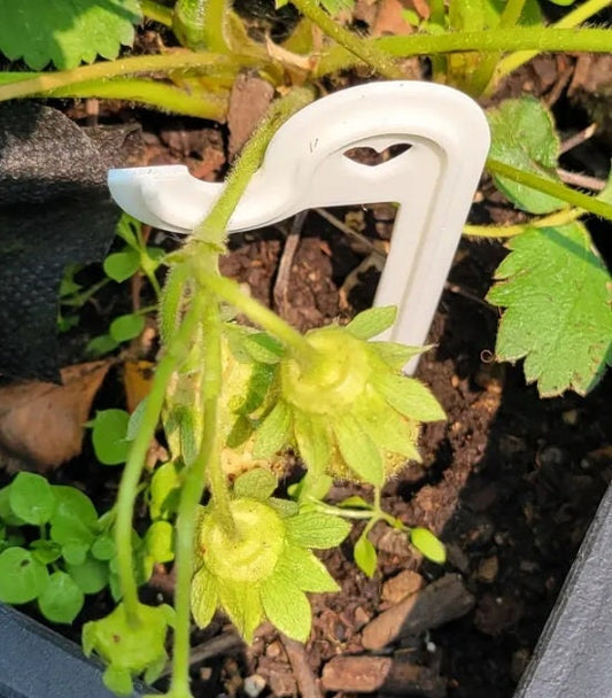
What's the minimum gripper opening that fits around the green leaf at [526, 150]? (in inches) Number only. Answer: 0.6
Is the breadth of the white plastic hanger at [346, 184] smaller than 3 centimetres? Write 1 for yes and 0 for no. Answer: 0
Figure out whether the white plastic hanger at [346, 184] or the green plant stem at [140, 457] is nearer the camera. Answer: green plant stem
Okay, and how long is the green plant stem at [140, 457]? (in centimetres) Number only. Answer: 4.7
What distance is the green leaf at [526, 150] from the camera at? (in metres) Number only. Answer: 0.372
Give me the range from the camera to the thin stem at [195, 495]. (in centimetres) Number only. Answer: 24.7
